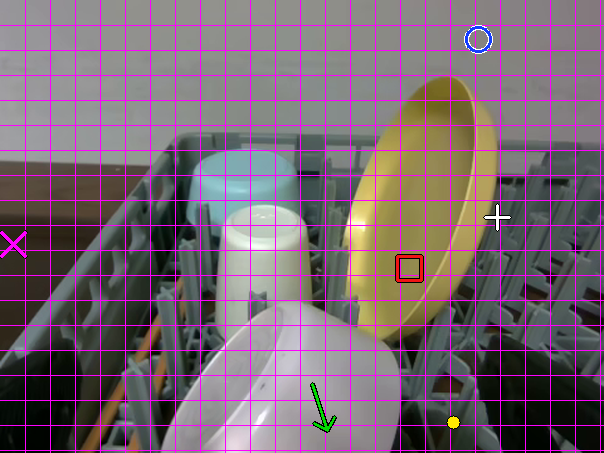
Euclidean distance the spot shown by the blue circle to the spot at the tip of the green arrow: 21.3 inches
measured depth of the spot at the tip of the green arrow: 5.6 inches
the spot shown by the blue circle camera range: 20.9 inches
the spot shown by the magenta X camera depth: 16.4 inches
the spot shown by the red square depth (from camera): 11.5 inches
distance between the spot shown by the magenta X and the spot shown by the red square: 15.9 inches
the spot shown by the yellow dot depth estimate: 8.6 inches
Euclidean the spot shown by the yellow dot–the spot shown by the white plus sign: 11.3 inches
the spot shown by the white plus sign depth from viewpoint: 17.7 inches
